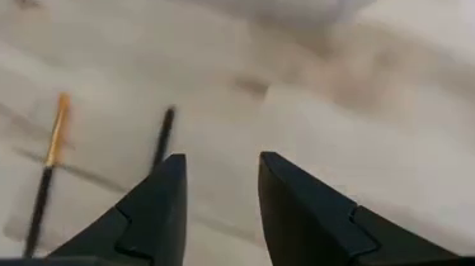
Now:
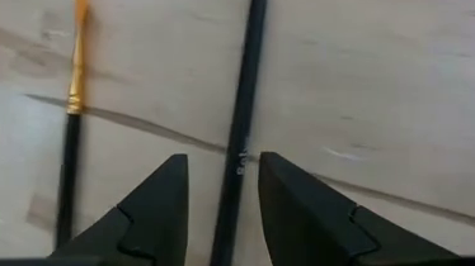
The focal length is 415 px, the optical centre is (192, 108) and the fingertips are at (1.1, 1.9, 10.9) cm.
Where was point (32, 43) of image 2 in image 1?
[24, 118]
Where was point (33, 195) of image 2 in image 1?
[11, 216]
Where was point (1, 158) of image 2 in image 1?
out of view
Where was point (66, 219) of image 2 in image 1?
[34, 235]
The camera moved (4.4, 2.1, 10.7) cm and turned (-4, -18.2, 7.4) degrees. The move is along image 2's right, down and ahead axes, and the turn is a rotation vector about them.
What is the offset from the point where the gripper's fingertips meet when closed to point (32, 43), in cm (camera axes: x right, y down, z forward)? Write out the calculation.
Same point in image 1: (24, 118)
Lens distortion: small
Without the rotation = (24, 118) rotated by (4, 18.2, -7.4) degrees = (165, 101)
Shift in x = 165 − 32 = 133 px
Pixels from centre = 165 − 192 = -27 px
Depth = (focal length × move right − pixels from centre × move ahead) / shift = (415 × 4.4 − (-27) × 10.7) / 133 = (1826 − (-288.9)) / 133 = 2114.9 / 133 = 15.9 cm
Right of the camera = (x − centre x) × depth / focal length = (32 − 192) × 15.9 / 415 = -6.1 cm
Down from the camera = (y − centre y) × depth / focal length = (43 − 108) × 15.9 / 415 = -2.5 cm
From the fingertips = (right, down, depth) − fingertips = (-6.1, -2.5, 15.9) − (1.1, 1.9, 10.9) = (-7.2, -4.4, 5.0) cm
Between the fingers? no
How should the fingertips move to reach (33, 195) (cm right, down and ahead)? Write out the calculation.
Same point in image 1: (11, 216)
Lens distortion: small
Without the rotation = (11, 216) rotated by (4, 18.2, -7.4) degrees = (166, 191)
Shift in x = 166 − 33 = 133 px
Pixels from centre = 166 − 192 = -26 px
Depth = (focal length × move right − pixels from centre × move ahead) / shift = (415 × 4.4 − (-26) × 10.7) / 133 = (1826 − (-278.2)) / 133 = 2104.2 / 133 = 15.8 cm
Right of the camera = (x − centre x) × depth / focal length = (33 − 192) × 15.8 / 415 = -6.1 cm
Down from the camera = (y − centre y) × depth / focal length = (195 − 108) × 15.8 / 415 = 3.3 cm
From the fingertips = (right, down, depth) − fingertips = (-6.1, 3.3, 15.8) − (1.1, 1.9, 10.9) = (-7.2, 1.4, 4.9) cm
Between the fingers? no
